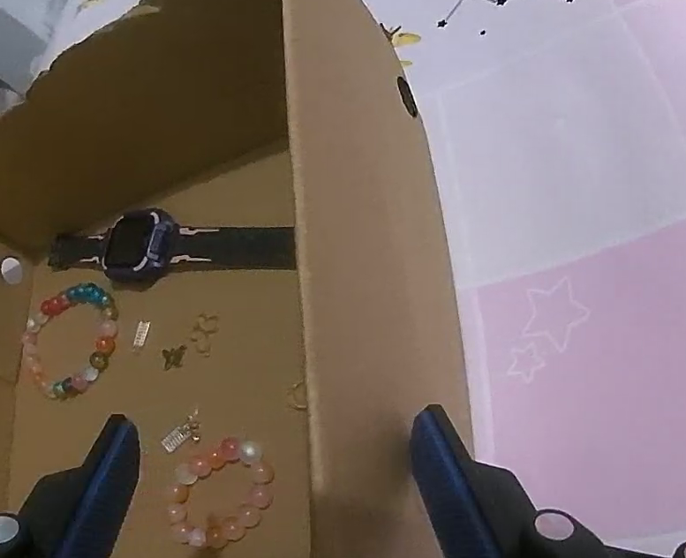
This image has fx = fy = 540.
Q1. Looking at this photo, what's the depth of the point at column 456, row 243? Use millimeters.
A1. 213 mm

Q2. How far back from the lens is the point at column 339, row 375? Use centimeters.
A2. 10.2 cm

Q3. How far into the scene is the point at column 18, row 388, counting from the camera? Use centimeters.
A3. 31.3 cm

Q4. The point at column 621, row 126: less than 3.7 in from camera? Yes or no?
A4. No

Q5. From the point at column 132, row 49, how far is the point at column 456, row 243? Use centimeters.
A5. 16.2 cm

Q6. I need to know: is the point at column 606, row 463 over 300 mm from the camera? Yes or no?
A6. No

